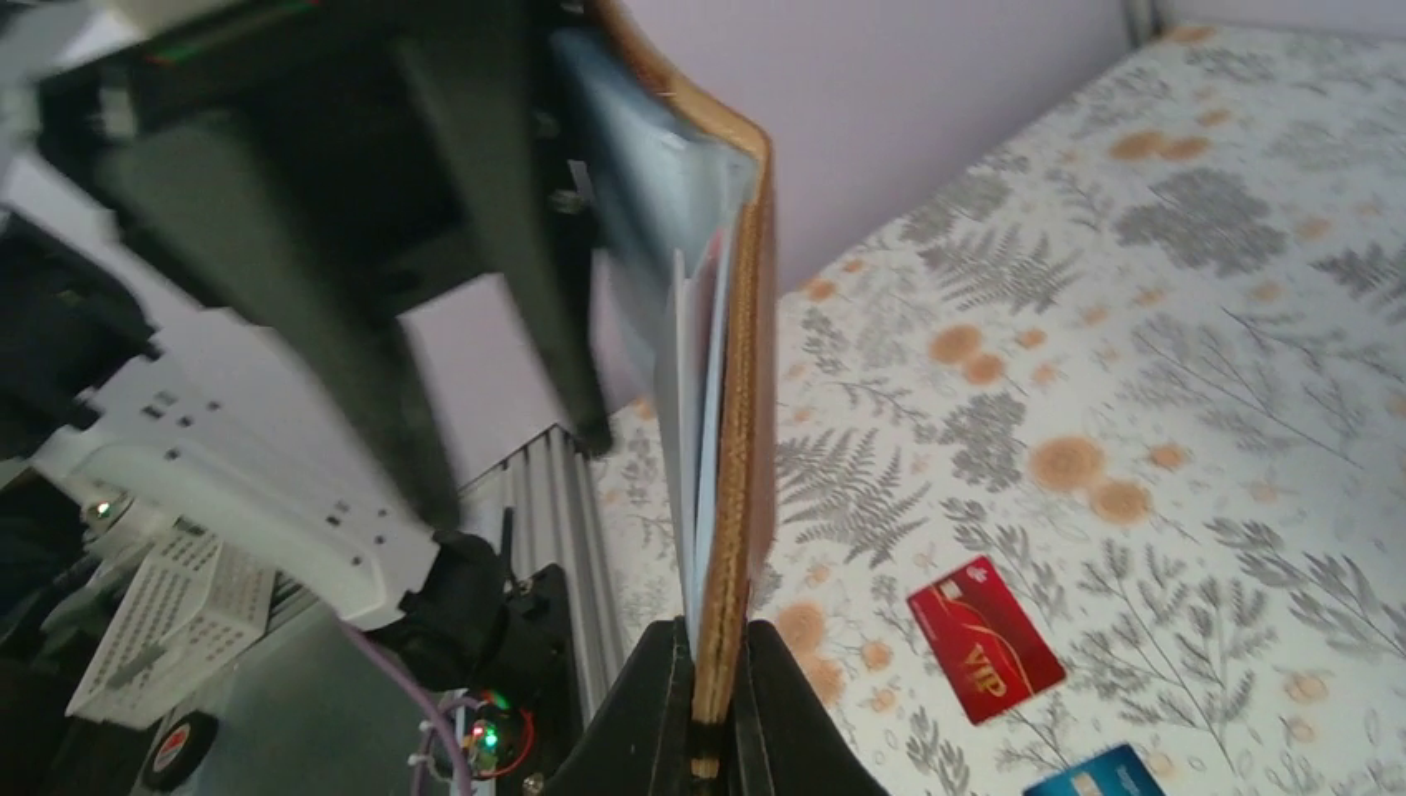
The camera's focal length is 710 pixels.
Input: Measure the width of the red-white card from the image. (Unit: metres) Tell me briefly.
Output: Around 0.054 metres across.
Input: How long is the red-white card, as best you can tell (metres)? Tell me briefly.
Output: 0.080 metres or so.
